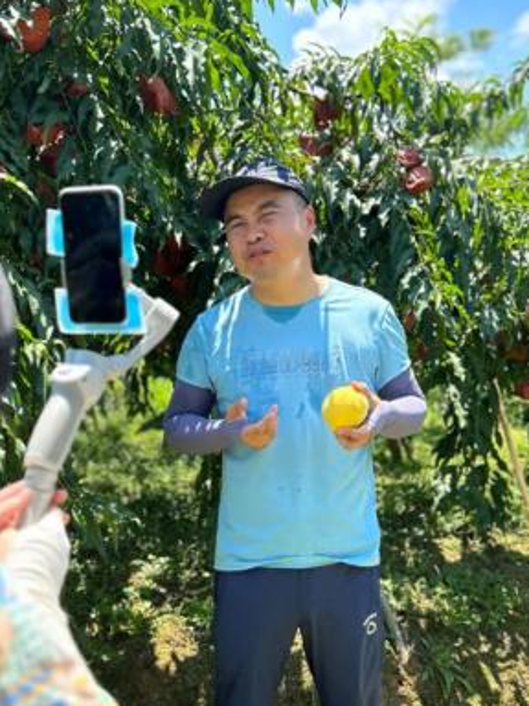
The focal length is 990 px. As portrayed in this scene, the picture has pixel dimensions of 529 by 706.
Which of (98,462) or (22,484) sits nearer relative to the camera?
(22,484)

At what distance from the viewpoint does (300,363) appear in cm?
211

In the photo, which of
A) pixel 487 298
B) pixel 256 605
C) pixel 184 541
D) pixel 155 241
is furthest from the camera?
pixel 184 541

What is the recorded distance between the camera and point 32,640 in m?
0.78

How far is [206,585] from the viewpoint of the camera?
365 cm

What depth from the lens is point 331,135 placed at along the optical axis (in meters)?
3.11

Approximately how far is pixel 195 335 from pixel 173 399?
0.50 ft

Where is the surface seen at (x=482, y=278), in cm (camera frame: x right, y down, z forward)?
(70, -24, 326)

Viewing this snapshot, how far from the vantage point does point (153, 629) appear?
3292 mm

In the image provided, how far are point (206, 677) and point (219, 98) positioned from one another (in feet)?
5.76

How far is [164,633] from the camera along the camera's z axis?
3.28 metres

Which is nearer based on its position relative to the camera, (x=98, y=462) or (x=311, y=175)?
(x=311, y=175)

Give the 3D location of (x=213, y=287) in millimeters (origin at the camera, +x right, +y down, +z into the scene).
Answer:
(-143, -182, 2801)

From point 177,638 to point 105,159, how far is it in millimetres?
1697

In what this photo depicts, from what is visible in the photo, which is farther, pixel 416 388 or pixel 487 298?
pixel 487 298

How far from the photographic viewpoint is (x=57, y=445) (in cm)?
107

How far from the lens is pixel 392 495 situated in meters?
4.81

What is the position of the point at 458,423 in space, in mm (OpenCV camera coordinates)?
(703, 259, 3639)

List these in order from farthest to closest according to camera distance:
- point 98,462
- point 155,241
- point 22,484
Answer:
point 98,462 → point 155,241 → point 22,484

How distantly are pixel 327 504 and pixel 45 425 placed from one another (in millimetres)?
1090

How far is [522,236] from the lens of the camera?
3251 mm

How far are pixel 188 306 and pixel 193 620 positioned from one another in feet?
3.68

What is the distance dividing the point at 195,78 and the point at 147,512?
2.55 meters
